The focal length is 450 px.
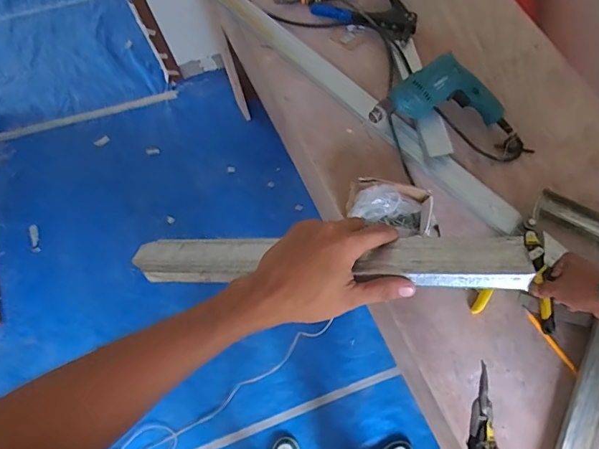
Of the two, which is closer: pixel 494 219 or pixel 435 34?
pixel 494 219

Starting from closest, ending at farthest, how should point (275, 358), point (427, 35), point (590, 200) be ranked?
point (590, 200) < point (427, 35) < point (275, 358)

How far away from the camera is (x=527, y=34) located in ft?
3.277

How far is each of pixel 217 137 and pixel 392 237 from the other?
1532 mm

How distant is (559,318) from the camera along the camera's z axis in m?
0.754

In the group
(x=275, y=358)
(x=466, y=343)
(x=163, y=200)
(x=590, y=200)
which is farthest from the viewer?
(x=163, y=200)

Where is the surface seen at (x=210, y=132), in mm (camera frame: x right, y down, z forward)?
(-364, -380, 1866)

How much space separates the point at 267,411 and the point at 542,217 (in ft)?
3.258

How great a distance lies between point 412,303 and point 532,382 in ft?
0.749

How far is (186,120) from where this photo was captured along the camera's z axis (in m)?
1.897

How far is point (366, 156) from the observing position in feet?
2.911

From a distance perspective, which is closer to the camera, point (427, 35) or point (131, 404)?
point (131, 404)

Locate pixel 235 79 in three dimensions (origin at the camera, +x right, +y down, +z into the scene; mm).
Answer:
(-235, -538, 1672)

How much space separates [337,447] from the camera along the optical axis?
1342 mm

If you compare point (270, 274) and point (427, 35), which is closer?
point (270, 274)

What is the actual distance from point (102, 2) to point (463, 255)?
2.222 metres

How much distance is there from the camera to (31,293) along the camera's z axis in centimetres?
168.1

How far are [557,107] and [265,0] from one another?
702 millimetres

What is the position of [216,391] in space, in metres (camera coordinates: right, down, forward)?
(-0.259, 0.525, 1.418)

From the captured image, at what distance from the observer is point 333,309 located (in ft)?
1.288

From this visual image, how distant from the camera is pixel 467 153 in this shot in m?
0.868

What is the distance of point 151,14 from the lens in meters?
1.614

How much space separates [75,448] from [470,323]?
2.055 feet
